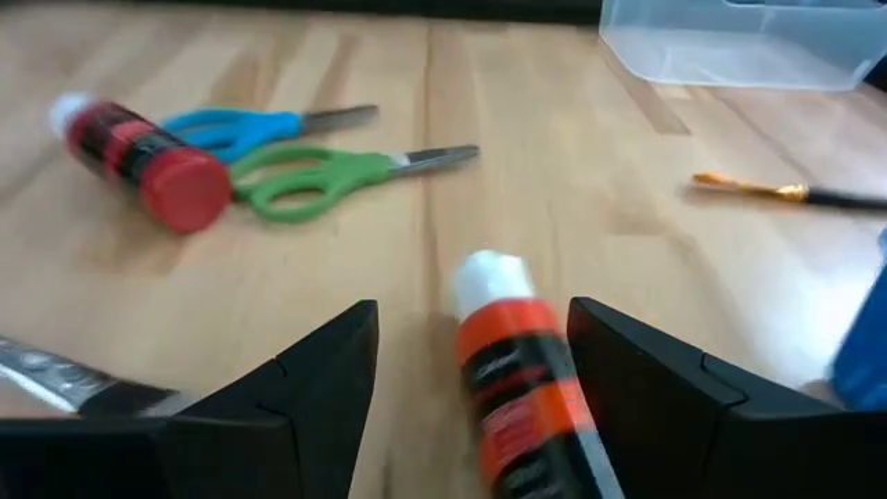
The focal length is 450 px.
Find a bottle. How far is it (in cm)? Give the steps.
Pixel: (173, 175)
Edge pixels: (120, 186), (157, 128)
Size in the image = sqrt((157 - 120)^2 + (186 - 128)^2) = 69 px
Real size: about 2.8 cm
Depth = focal length * real size / size in the image = 450 * 2.8 / 69 = 18.3 cm
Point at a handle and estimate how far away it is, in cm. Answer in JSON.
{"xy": [349, 171], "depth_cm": 21.7}
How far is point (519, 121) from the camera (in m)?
0.279
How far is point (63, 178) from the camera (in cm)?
21.4
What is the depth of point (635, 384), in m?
0.078
